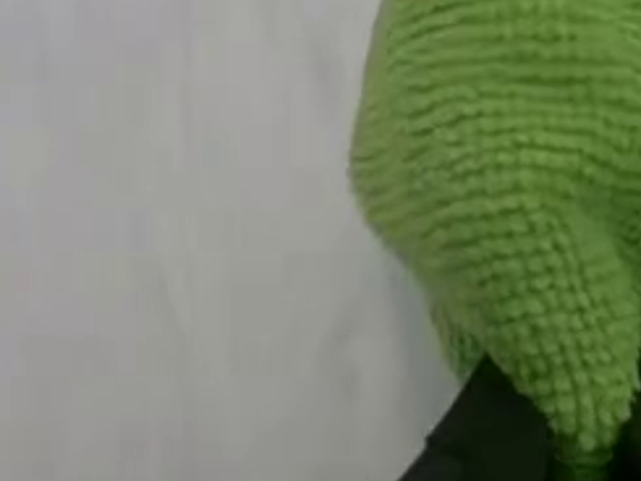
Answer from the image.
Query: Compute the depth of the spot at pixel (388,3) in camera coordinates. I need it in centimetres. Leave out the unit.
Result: 9.2
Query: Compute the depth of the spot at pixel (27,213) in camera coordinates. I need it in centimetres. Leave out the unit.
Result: 14.8
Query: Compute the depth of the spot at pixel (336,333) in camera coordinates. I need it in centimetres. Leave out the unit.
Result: 12.7
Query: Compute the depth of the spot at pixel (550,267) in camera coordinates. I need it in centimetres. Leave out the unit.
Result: 8.0
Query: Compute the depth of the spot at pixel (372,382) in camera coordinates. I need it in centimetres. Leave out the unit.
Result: 12.3
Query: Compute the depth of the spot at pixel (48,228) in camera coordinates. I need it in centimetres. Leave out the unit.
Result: 14.6
